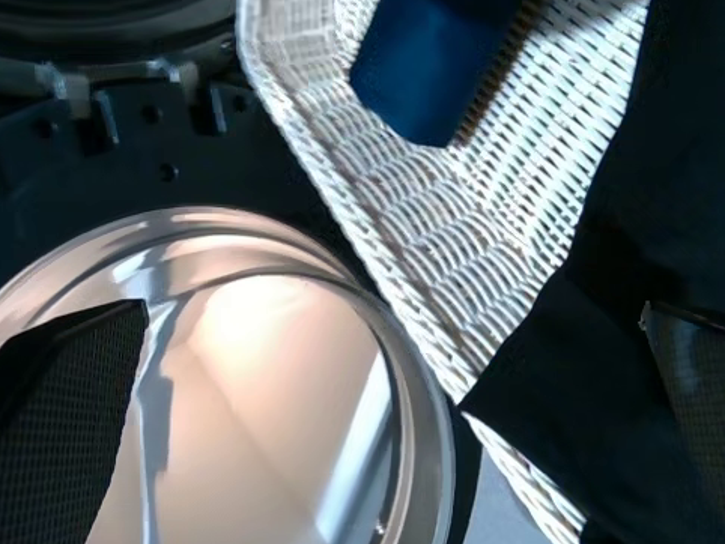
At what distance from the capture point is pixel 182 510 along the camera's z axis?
28.6 centimetres

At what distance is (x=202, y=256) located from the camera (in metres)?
0.30

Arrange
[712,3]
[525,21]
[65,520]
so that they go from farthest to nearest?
[525,21]
[712,3]
[65,520]

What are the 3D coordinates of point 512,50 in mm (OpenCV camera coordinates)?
(63, -94, 251)

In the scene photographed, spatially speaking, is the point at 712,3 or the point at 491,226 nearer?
the point at 712,3

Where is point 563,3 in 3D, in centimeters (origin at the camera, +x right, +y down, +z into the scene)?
(7.7, -10.3, 22.8)

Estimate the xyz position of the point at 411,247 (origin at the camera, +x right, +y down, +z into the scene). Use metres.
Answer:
(0.020, -0.011, 0.254)

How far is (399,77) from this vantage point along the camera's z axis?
0.837ft

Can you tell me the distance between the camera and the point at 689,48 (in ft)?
0.52

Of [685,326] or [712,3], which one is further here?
[712,3]

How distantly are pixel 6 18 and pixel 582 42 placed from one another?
0.27 metres

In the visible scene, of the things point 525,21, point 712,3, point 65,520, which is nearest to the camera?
point 65,520

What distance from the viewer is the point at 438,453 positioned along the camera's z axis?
1.058 ft

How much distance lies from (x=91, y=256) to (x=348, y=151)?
0.13 metres

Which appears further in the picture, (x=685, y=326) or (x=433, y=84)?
(x=433, y=84)

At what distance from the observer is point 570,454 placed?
0.19 metres

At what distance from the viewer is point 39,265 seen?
0.26 m

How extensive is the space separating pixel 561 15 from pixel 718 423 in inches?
7.38

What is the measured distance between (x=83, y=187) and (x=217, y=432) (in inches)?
5.41

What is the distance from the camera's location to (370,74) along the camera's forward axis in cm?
26.6

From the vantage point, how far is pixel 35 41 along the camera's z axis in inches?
11.33

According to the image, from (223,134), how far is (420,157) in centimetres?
11.3

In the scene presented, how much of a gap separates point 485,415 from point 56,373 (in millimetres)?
158
